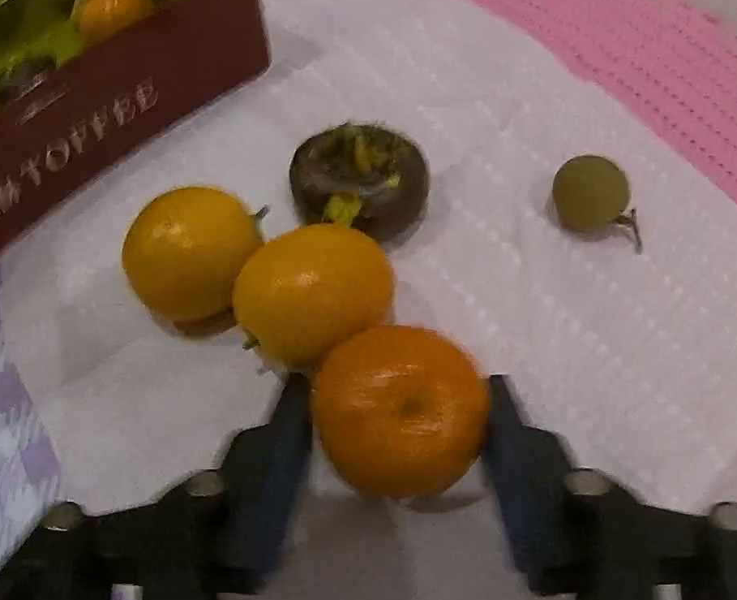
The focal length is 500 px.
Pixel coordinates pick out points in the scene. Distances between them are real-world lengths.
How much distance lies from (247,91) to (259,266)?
107mm

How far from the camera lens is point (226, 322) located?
0.140 meters

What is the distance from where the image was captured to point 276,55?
197 millimetres

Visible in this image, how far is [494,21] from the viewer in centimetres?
21.5

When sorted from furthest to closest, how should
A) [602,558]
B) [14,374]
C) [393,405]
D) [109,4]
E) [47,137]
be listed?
[109,4], [47,137], [14,374], [393,405], [602,558]

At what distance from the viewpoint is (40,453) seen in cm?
12.0

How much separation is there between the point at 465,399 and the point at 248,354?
64 millimetres

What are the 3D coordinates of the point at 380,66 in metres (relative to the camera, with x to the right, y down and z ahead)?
(0.004, -0.097, 0.193)

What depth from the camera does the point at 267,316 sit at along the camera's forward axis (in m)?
0.115

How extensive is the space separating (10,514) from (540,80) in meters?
0.255

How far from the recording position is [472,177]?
0.165 m

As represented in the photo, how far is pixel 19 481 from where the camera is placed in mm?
115

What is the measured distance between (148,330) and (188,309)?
20 millimetres

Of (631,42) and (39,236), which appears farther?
(631,42)

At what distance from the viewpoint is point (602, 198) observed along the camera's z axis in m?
0.139

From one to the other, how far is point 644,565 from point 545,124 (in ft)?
0.546

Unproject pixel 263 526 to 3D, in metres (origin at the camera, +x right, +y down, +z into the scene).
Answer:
(-0.017, 0.036, 0.072)

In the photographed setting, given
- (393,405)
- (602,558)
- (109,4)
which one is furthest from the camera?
(109,4)

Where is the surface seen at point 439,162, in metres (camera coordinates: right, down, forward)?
(0.025, -0.048, 0.169)

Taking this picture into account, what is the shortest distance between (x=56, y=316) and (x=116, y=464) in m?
0.053

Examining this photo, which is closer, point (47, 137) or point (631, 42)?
point (47, 137)

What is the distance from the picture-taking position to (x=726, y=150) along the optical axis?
170 mm

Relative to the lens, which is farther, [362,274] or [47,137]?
[47,137]
